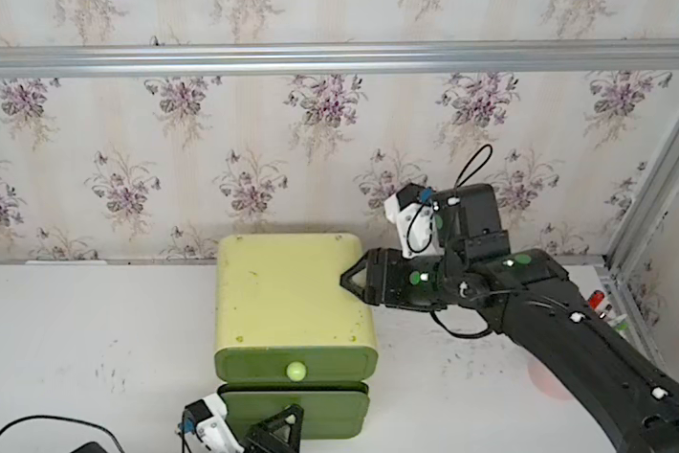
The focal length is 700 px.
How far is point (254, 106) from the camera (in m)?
1.051
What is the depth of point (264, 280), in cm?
89.4
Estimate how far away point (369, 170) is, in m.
1.145
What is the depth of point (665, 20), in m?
0.953
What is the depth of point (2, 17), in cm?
93.6
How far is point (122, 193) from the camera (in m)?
1.169
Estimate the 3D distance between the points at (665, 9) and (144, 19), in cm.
70.5
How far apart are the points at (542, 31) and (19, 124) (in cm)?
77.1
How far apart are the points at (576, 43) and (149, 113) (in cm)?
62.0
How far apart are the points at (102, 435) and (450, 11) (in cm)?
74.3
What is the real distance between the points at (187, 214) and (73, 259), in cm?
23.4
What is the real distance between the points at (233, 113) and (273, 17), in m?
0.158
